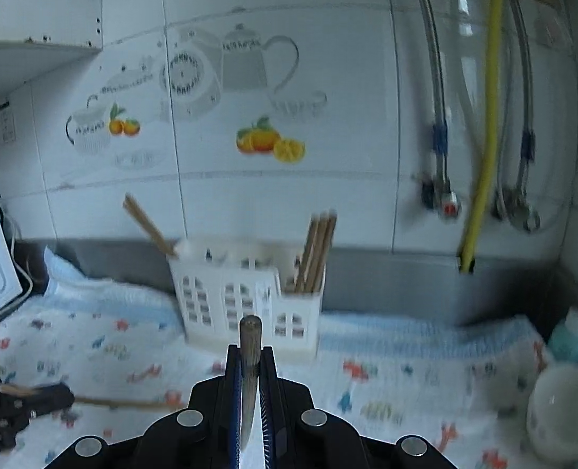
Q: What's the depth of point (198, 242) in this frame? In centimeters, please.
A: About 43.7 cm.
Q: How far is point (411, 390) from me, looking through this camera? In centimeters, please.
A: About 35.1 cm.
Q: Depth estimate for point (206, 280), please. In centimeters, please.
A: About 38.2 cm.
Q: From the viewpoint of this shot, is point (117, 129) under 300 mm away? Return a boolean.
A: False
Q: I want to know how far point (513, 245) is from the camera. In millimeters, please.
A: About 436 mm.
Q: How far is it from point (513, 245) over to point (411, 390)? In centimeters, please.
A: About 28.8 cm.
